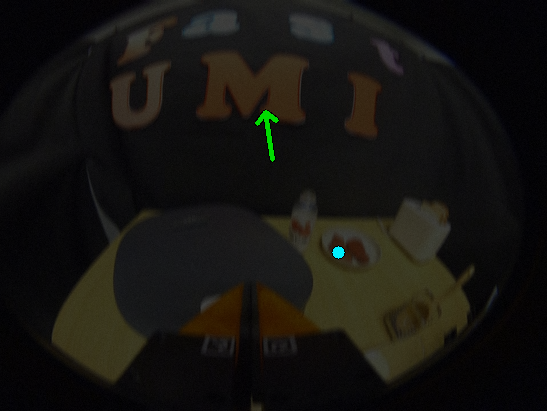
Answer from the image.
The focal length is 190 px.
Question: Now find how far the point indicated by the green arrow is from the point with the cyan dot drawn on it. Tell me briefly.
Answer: Around 531 mm, point to point.

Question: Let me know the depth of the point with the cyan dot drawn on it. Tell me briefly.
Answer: About 489 mm.

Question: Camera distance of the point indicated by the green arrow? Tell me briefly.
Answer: Looks like 520 mm.

